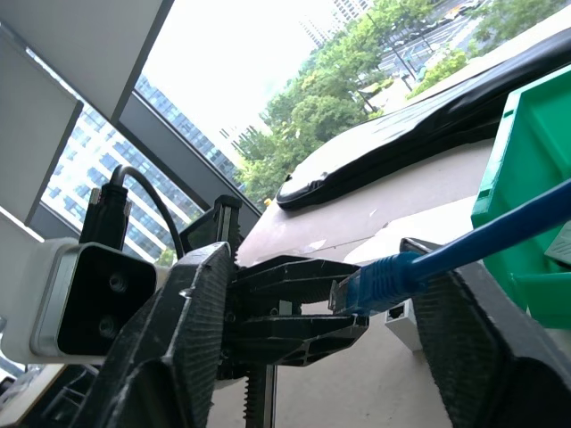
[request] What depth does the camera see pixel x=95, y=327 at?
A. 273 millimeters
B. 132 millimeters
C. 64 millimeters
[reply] B
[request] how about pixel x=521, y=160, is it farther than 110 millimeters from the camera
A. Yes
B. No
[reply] A
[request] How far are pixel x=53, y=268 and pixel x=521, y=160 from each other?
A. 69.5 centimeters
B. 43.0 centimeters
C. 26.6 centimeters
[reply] C
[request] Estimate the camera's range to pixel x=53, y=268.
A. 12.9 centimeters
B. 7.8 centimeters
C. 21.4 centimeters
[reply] A
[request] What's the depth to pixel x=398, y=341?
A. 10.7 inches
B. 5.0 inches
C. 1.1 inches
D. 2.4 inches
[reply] A
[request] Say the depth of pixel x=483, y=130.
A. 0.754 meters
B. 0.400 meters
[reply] B
